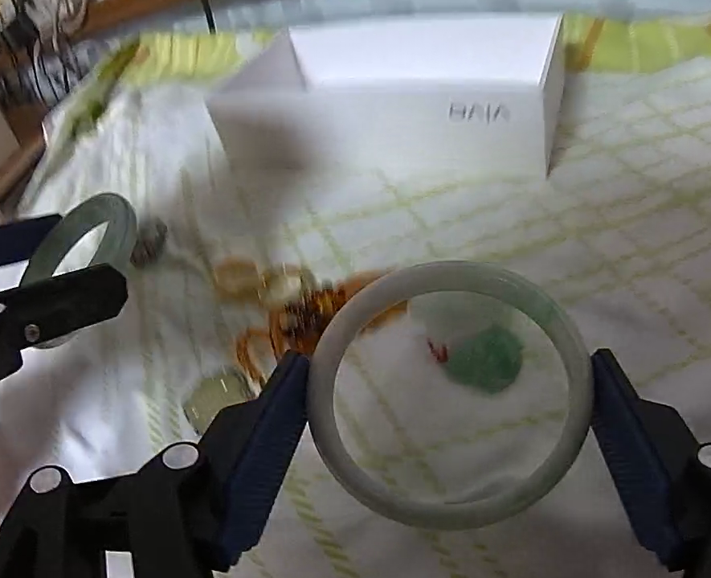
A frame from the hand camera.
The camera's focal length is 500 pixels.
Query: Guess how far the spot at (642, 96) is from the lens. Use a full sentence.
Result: The spot at (642, 96) has a depth from the camera of 22.1 centimeters.
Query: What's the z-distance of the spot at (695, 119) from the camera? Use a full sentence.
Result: The photo places the spot at (695, 119) at a depth of 19.9 centimeters.
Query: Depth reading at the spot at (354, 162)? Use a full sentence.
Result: Relative to the camera, the spot at (354, 162) sits at a depth of 24.4 centimeters.
